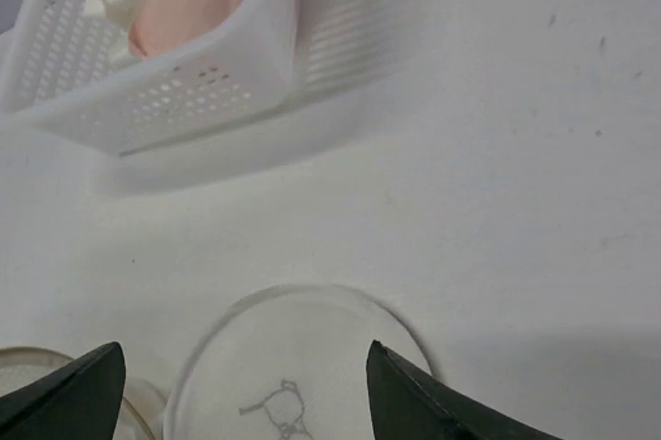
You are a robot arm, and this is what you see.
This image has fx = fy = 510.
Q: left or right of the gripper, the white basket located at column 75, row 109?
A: Left
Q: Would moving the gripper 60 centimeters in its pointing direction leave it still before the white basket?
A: No
